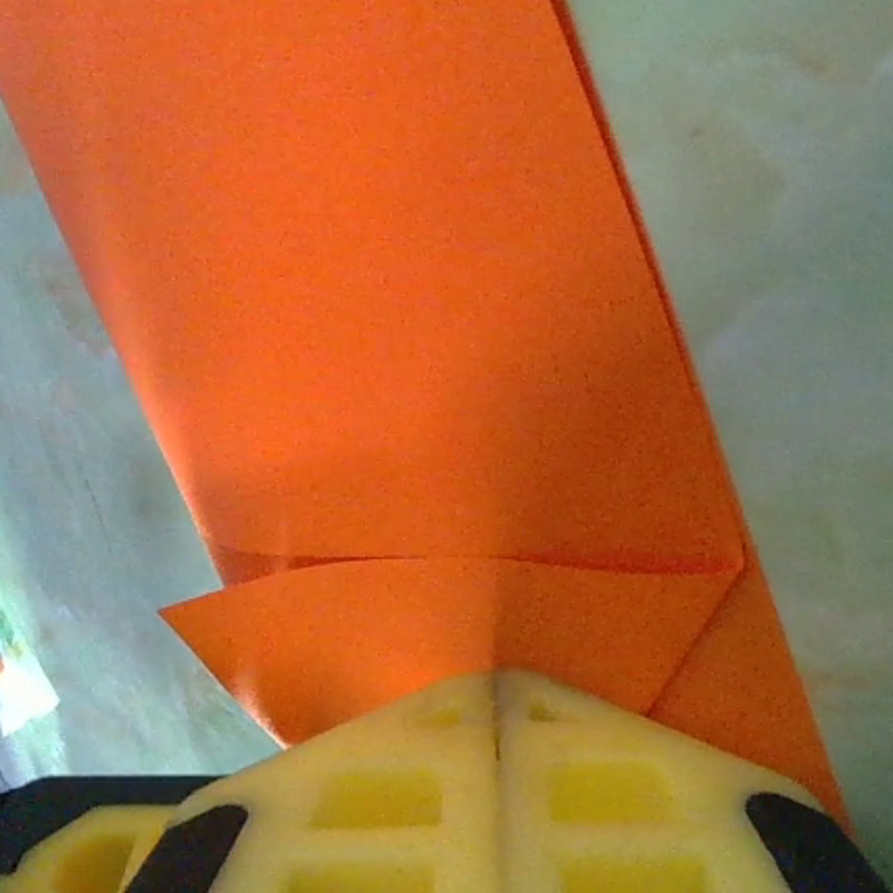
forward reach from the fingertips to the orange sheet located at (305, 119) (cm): 1.9
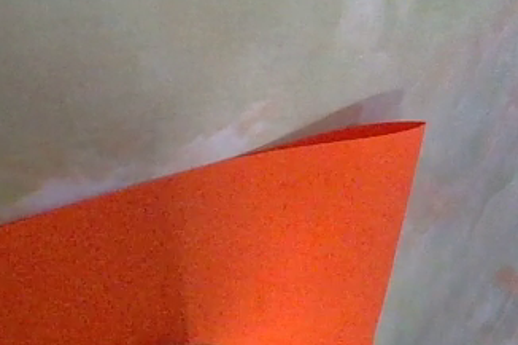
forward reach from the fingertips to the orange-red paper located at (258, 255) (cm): 0.7
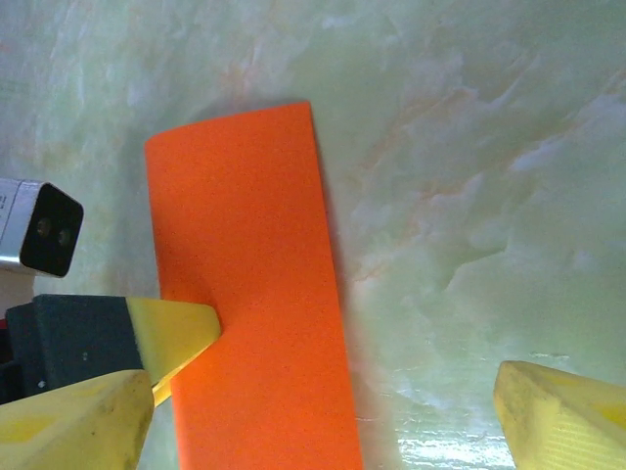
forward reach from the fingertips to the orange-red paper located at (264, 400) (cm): 6.4
